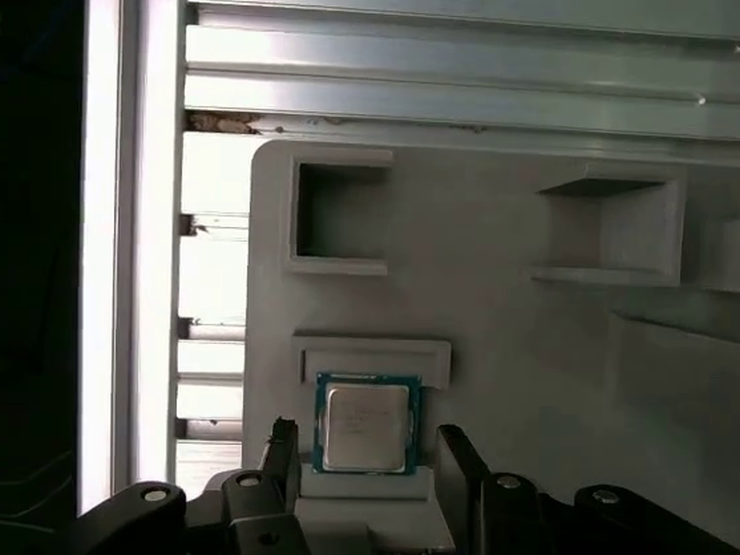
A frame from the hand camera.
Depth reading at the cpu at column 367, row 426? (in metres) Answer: 0.188 m
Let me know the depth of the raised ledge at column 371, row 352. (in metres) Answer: 0.192 m
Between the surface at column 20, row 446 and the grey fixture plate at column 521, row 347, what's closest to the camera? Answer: The grey fixture plate at column 521, row 347
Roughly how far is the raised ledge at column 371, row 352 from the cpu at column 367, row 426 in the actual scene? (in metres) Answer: 0.026 m
